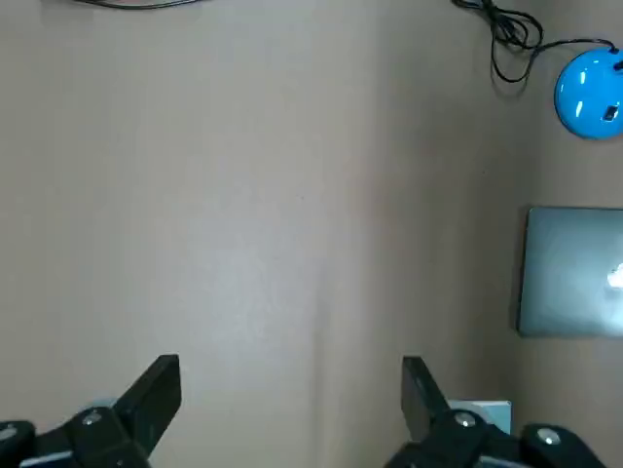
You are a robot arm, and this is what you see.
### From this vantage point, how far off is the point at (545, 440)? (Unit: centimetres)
8.8 cm.

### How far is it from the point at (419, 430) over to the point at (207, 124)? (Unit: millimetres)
592 mm.

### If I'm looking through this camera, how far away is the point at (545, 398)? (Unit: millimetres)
653 mm.

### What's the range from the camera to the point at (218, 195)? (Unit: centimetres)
62.5 cm.

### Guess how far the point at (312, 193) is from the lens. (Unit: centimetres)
62.3 cm.

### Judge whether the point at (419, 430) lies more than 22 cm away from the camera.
No.

